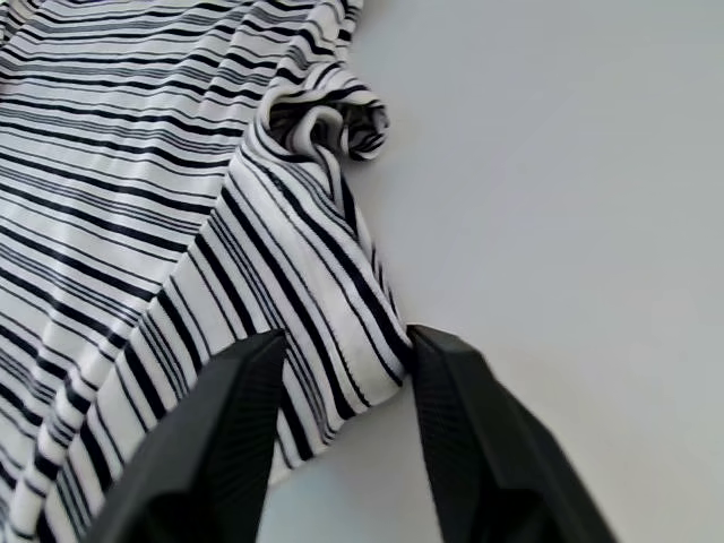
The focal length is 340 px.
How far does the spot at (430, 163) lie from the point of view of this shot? 0.125 metres
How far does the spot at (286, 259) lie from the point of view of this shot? 0.111 metres
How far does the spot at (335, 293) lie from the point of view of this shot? 0.103 metres
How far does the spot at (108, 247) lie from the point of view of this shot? 0.153 metres
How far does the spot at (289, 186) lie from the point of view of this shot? 0.112 metres
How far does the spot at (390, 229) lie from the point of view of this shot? 0.123 metres
